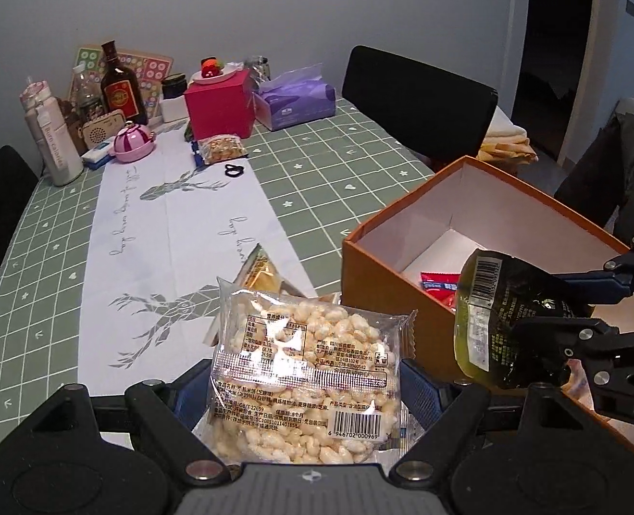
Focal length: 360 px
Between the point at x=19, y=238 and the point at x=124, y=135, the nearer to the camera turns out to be the point at x=19, y=238.
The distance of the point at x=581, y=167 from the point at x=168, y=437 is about 0.938 m.
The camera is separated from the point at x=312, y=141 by 0.648 m.
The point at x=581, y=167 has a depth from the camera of 0.670 m.
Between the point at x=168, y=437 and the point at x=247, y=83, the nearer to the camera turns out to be the point at x=168, y=437.
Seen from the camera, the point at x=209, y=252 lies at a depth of 0.448 m.
